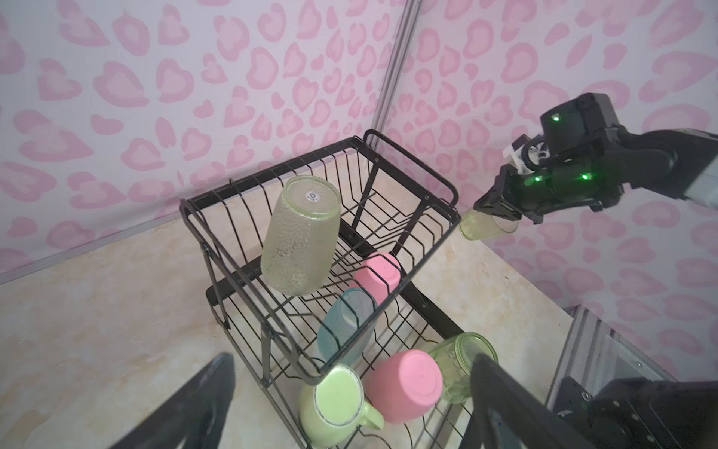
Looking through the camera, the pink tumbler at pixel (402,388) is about 30.3 cm away.
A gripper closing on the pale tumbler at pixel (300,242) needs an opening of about 6.4 cm.
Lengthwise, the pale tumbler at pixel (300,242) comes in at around 11.4 cm.
